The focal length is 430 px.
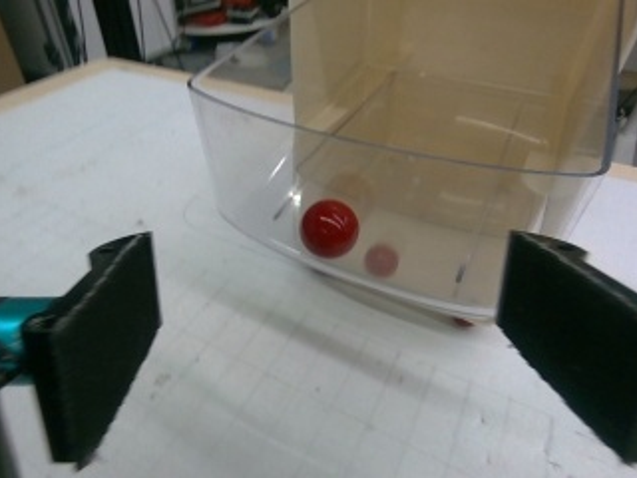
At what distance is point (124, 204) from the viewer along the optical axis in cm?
34.3

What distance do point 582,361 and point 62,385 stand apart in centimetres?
8.6

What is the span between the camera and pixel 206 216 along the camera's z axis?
1.092 feet

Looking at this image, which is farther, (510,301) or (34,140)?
(34,140)

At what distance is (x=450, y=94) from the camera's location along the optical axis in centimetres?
31.0

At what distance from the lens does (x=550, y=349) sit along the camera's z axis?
0.087m

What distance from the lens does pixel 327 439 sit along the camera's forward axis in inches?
8.08

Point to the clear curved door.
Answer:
(419,200)

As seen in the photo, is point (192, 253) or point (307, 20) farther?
point (192, 253)

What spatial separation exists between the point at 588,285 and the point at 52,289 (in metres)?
0.292

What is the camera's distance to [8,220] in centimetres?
32.4

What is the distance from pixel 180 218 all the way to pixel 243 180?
195mm

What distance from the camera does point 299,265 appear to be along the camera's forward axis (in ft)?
0.963

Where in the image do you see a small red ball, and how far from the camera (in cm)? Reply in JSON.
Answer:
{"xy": [331, 228], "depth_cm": 12.1}

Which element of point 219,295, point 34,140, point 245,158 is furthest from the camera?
point 34,140

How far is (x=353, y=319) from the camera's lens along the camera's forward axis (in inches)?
10.27

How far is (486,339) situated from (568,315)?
0.183 meters

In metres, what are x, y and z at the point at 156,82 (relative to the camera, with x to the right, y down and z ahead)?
(-0.215, -0.207, 0.555)

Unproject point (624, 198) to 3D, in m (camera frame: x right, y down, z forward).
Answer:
(0.245, -0.033, 0.368)
